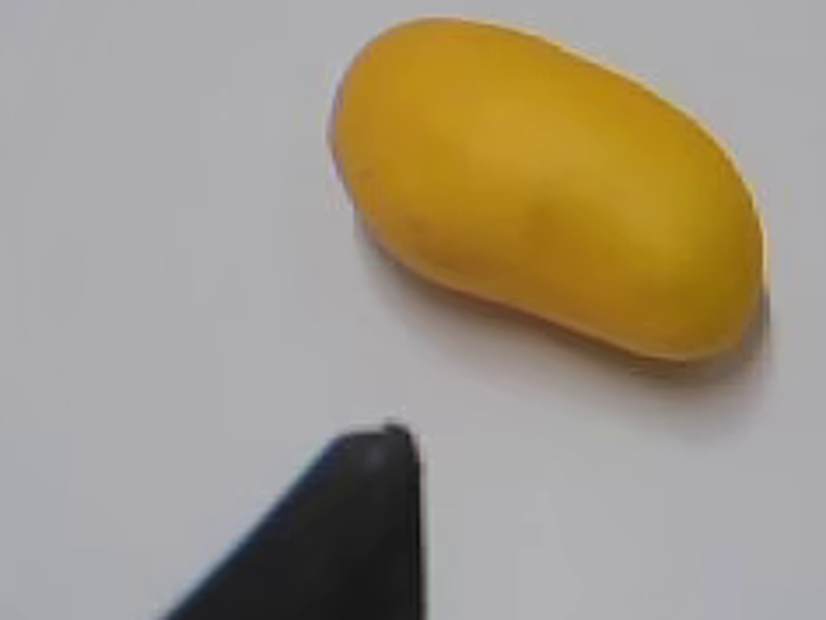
What gripper opening do I need for the mango? In centimetres, please. Tell me briefly. 6.1 centimetres, roughly.
how big is the mango lengthwise
In centimetres, please. Tell me briefly. around 11.2 centimetres
At what distance from the camera does the mango appear? In centimetres, please. Tell me briefly. The camera is 39.2 centimetres from the mango.
